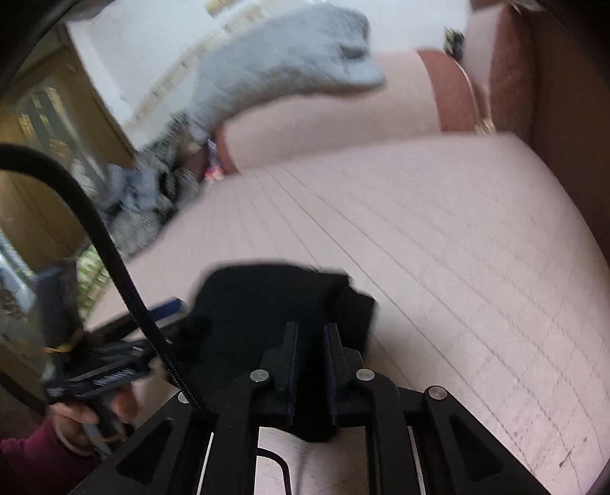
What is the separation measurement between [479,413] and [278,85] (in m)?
0.709

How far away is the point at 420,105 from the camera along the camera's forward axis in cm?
38.5

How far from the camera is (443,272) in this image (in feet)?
0.689

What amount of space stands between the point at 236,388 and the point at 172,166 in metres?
0.833

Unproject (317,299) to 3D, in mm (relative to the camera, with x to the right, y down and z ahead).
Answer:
(9, 22, 160)

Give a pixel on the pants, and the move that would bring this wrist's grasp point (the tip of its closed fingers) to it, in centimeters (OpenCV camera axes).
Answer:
(259,304), offset (-3.7, -0.7, 5.3)

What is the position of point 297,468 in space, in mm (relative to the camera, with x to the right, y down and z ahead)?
(-6, 166, 141)

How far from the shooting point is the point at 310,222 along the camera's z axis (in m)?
0.355

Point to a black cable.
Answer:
(106, 243)

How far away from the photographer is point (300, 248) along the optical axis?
0.326 metres

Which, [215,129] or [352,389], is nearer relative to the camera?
[352,389]

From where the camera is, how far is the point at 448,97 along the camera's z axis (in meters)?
0.347

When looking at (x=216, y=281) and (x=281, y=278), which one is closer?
(x=281, y=278)

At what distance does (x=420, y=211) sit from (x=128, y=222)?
785mm

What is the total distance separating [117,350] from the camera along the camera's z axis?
0.428ft

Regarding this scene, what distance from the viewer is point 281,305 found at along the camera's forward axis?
0.170 metres

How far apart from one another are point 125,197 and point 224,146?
38.7 cm

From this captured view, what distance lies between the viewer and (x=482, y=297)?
172 millimetres

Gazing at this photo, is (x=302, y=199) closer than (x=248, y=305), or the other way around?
(x=248, y=305)
